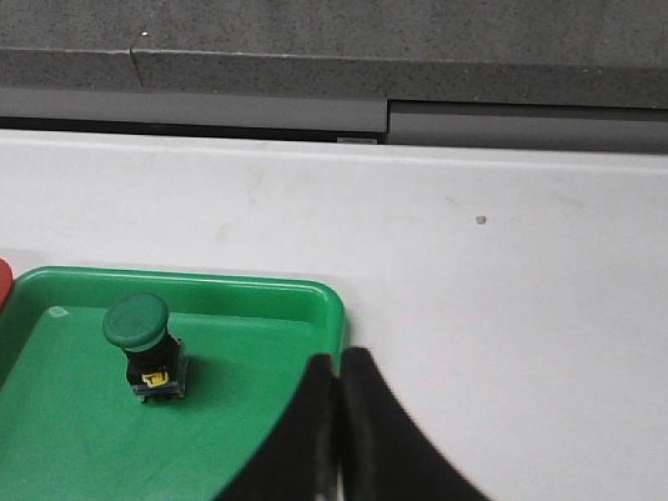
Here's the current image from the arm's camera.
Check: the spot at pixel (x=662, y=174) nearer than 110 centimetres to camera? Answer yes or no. yes
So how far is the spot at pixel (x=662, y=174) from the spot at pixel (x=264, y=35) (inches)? approximately 14.6 inches
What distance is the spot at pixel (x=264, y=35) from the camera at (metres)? approximately 0.541 metres
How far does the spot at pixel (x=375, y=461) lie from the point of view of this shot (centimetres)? approximately 7.7 centimetres
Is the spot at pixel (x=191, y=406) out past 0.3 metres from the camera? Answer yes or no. yes
